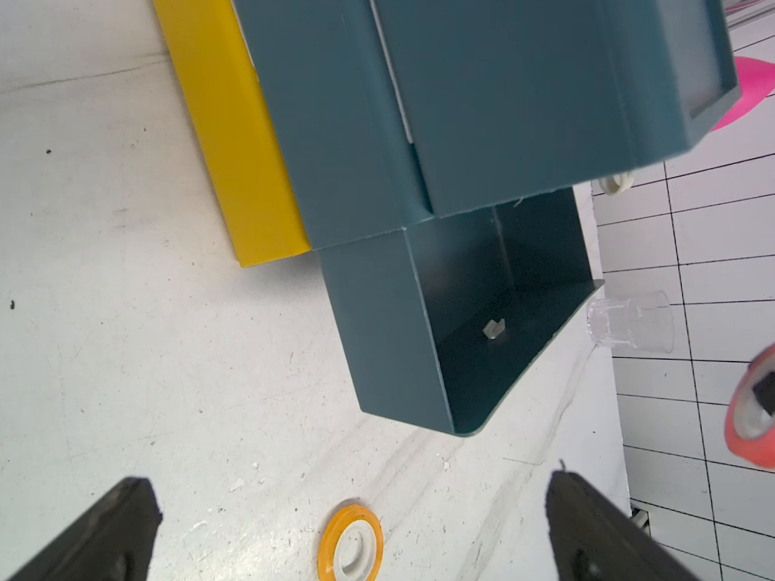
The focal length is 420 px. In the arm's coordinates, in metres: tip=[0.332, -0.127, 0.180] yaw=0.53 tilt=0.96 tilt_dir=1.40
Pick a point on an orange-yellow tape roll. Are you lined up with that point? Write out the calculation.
Orange-yellow tape roll: pixel (344, 573)
Going straight down, the gripper lands at: (121, 411)
Gap right in the picture: about 0.156 m
Gap up in the picture: about -0.116 m
Picture right, in the arm's axes = (cos(yaw), sin(yaw)) = (cos(0.53), sin(0.53)) = (0.863, 0.506)
Picture up, in the arm's axes = (-sin(yaw), cos(yaw)) = (-0.506, 0.863)
Move = gap right * picture right + gap up * picture up = 0.156 * (0.863, 0.506) + (-0.116) * (-0.506, 0.863) = (0.193, -0.021) m
New position = tip + move = (0.332, -0.127) + (0.193, -0.021) = (0.525, -0.148) m
Length of the move = sqrt(0.193^2 + (-0.021)^2) = 0.194 m
Lined up (within 0.02 m)? 0.194 >= 0.02, so no
